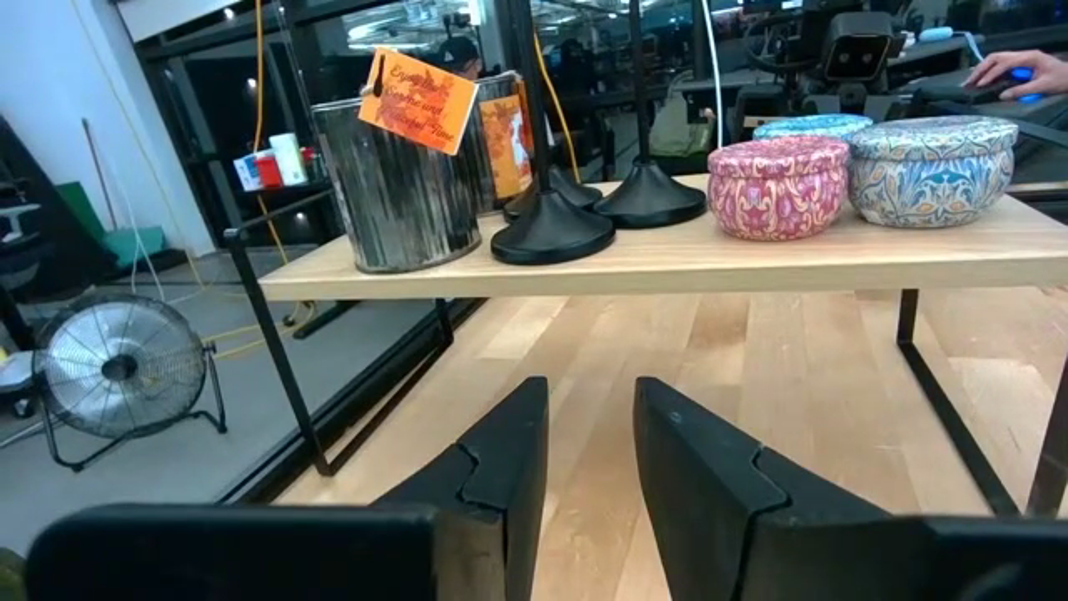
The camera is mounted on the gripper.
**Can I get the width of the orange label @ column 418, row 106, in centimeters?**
Approx. 4.9 cm.

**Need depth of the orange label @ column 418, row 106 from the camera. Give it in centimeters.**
Approx. 26.1 cm.

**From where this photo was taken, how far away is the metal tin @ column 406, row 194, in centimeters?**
Approx. 28.5 cm.

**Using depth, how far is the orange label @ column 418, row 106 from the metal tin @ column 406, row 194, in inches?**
Approx. 1.8 in.

